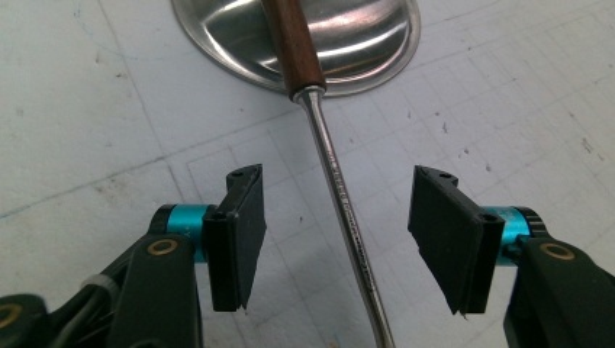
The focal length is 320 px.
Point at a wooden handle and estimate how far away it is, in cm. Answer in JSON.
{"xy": [295, 51], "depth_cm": 13.3}
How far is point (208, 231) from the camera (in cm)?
7.1
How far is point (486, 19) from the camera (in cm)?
21.4
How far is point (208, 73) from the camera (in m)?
0.156
